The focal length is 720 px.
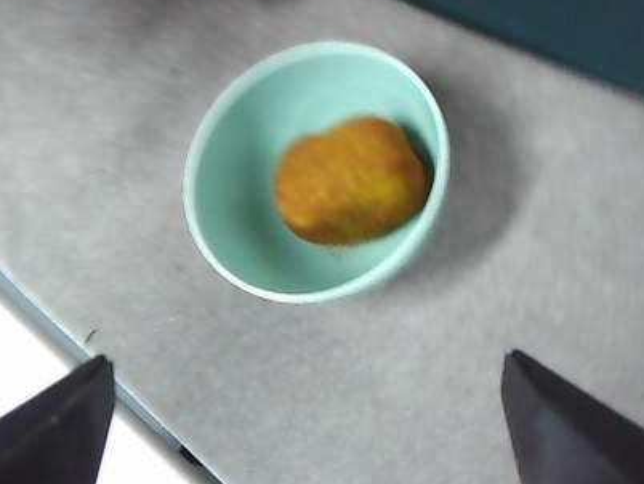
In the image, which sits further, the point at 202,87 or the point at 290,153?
the point at 202,87

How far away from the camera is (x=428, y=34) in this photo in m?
0.373

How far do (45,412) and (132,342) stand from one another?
289mm

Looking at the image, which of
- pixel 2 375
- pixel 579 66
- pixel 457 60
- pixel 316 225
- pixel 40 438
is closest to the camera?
pixel 40 438

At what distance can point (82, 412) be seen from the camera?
0.108 metres

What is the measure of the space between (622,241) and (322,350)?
5.58 inches

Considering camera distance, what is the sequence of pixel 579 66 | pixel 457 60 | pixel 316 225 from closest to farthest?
pixel 316 225 < pixel 579 66 < pixel 457 60

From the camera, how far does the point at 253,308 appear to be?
0.364 metres

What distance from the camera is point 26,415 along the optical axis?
99 mm

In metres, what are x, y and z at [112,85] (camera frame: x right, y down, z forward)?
(-0.128, -0.096, 0.437)

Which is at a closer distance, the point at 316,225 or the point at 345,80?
the point at 316,225

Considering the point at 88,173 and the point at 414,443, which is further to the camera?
the point at 88,173

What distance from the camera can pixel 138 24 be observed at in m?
0.445

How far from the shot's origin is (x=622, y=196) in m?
0.318

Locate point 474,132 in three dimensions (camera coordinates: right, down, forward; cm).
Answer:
(7.4, -5.3, 34.9)

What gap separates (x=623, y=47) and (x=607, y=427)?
0.282 metres

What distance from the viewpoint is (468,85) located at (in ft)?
1.171

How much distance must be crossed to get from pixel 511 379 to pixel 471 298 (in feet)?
0.699

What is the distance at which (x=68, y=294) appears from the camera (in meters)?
0.404

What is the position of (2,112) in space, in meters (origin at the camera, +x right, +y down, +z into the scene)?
(-0.208, -0.084, 0.463)

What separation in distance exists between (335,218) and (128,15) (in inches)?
9.09

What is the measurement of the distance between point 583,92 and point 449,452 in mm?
174

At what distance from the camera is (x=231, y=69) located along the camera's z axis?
0.411 m
